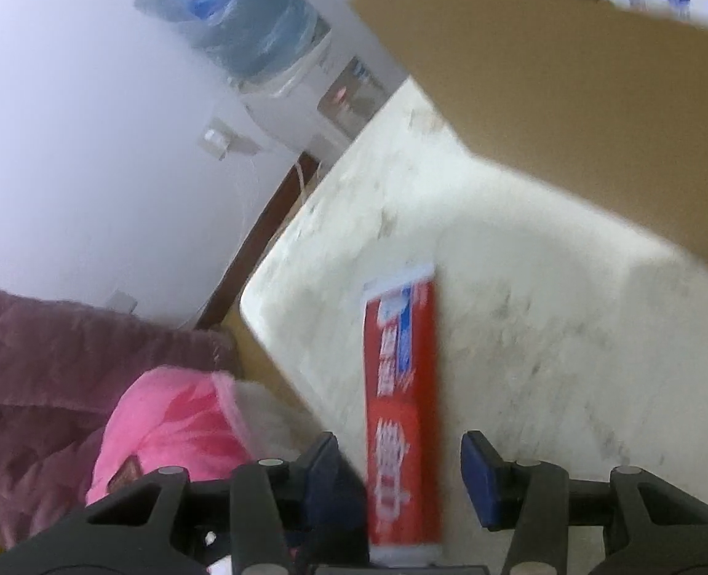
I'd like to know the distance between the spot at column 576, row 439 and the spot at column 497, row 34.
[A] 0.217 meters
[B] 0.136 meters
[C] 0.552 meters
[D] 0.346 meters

[B]

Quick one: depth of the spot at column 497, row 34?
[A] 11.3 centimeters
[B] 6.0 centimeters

[A]

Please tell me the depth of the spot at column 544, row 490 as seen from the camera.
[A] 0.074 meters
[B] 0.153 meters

[A]

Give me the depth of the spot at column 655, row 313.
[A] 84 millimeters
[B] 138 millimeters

[B]

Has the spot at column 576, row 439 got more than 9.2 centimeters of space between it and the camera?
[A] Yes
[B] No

[A]

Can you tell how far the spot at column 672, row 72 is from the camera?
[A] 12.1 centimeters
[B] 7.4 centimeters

[B]

